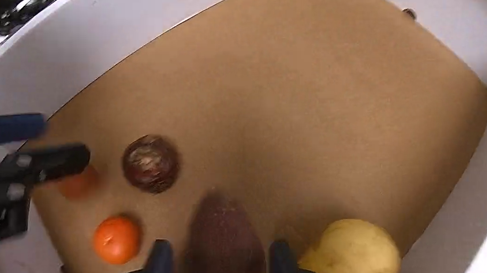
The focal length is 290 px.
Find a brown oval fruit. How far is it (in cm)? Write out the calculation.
Location: (151, 163)
Edge pixels: (125, 150), (177, 176)
Apparent size = sqrt((177 - 125)^2 + (176 - 150)^2) = 58 px
Actual size ≈ 4.3 cm
Depth = focal length * actual size / apparent size = 290 * 4.3 / 58 = 21.5 cm
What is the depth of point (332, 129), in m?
0.212
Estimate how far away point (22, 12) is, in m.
0.363
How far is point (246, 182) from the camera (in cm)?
20.5
